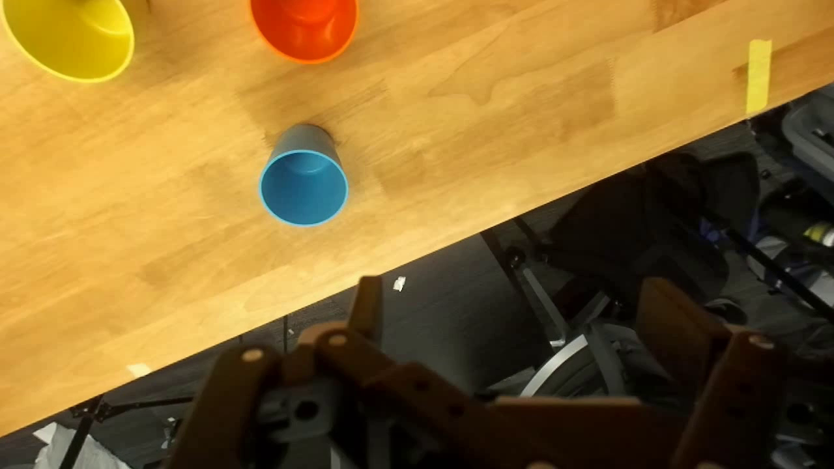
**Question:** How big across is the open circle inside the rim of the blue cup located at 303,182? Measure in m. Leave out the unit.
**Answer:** 0.073

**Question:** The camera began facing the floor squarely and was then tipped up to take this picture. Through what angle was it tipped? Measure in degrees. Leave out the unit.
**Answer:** 37

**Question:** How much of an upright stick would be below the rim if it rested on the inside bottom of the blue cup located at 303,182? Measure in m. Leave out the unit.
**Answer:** 0.081

